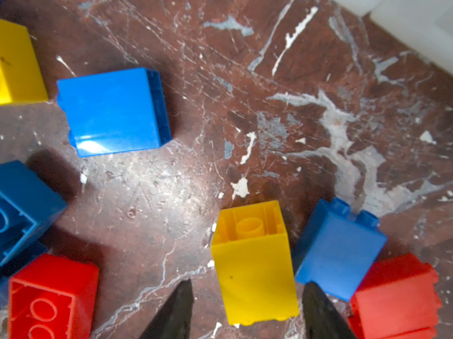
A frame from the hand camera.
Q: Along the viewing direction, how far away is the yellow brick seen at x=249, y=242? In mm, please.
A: 95 millimeters.
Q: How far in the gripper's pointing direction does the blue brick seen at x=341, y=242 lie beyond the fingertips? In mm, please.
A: 21 millimeters.
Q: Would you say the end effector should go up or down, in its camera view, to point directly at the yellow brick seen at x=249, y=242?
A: Up.
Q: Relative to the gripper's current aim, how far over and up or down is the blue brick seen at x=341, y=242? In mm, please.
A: 45 millimeters to the right, then 4 millimeters up.
